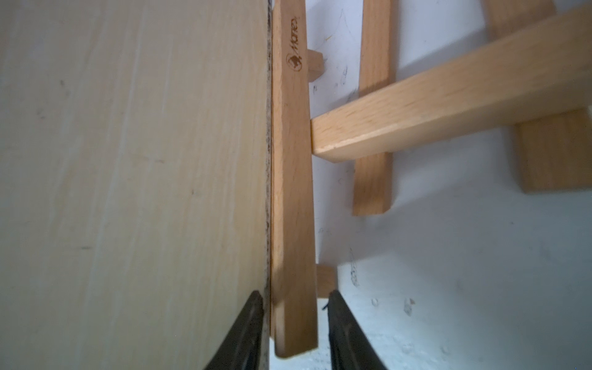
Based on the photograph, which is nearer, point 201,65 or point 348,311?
point 348,311

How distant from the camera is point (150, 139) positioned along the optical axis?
0.289 ft

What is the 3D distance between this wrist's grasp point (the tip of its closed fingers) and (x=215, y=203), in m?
0.056

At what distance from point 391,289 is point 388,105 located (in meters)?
0.093

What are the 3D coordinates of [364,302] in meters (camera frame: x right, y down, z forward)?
(0.042, 0.067, 0.125)

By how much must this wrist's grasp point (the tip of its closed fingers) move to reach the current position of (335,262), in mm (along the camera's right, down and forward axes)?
(27, -1, 44)

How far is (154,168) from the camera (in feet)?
0.286

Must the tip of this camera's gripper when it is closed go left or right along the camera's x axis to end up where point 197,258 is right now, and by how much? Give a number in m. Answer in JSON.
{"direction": "left", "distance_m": 0.043}

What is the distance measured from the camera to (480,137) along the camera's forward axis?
105 mm

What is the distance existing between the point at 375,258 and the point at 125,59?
0.156m

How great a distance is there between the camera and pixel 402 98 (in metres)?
0.085

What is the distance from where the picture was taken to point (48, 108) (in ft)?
0.240

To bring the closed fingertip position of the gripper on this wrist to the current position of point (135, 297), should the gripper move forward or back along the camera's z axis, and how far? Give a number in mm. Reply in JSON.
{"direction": "back", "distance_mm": 17}

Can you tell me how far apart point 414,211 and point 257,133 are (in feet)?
0.315

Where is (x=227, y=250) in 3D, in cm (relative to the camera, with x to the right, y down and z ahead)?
(-3.1, 2.9, 9.4)

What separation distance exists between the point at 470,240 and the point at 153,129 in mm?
155

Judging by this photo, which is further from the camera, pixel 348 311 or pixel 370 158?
pixel 370 158

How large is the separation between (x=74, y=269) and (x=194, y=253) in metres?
0.037

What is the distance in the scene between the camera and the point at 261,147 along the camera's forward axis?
4.36 inches

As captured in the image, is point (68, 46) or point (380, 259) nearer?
point (68, 46)

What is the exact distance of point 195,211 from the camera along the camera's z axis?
0.302ft

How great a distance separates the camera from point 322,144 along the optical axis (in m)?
0.106

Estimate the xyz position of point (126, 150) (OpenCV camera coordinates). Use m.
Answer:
(-0.067, -0.012, 0.083)

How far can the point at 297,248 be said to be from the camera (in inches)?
3.76

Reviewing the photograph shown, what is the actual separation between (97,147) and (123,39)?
0.150 ft
